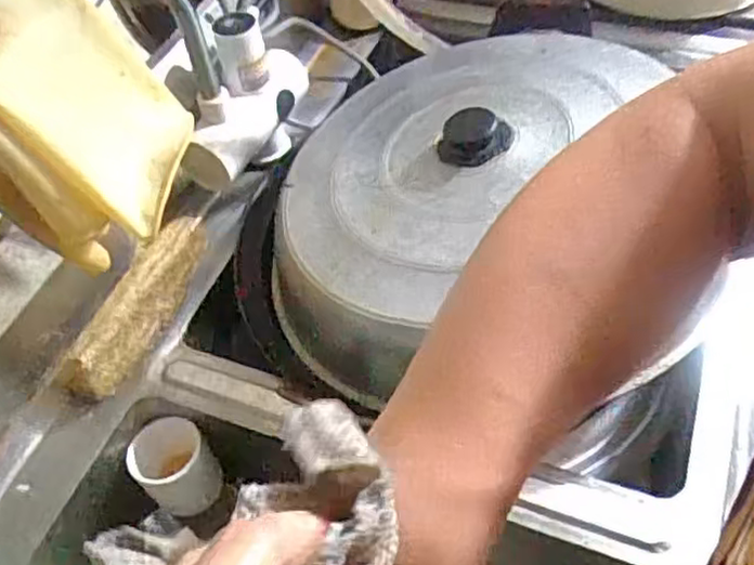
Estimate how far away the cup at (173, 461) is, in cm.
60.9
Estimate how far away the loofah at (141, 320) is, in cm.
62.7
